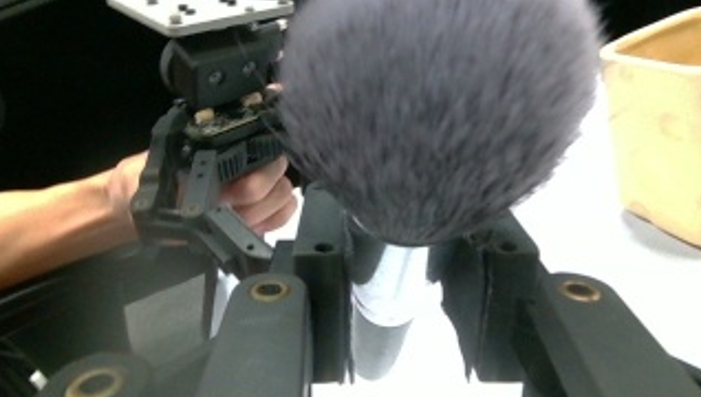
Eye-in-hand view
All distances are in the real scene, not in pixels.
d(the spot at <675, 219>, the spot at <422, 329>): 15.5 cm.
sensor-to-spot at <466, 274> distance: 8.2 cm.
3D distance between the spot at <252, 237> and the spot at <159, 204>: 5.2 cm.
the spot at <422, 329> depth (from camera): 28.5 cm.
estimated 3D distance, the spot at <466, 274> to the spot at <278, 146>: 18.4 cm.
